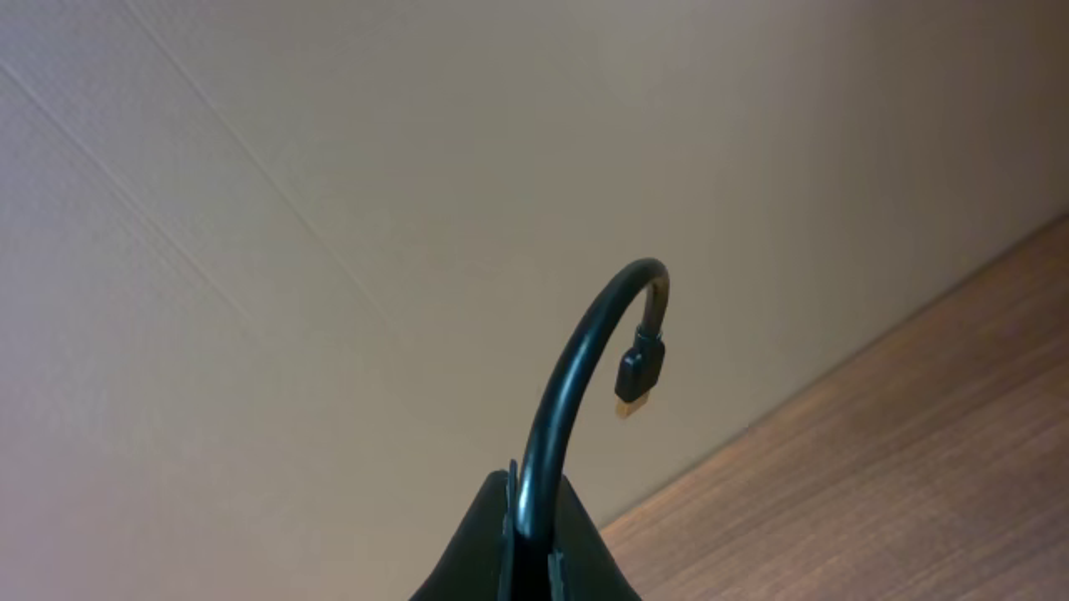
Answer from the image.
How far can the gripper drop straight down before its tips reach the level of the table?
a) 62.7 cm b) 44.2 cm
b
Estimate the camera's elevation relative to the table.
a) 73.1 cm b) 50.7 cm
b
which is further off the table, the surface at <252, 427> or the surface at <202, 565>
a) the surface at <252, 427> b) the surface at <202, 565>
a
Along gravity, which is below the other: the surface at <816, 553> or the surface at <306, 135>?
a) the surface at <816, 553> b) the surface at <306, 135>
a
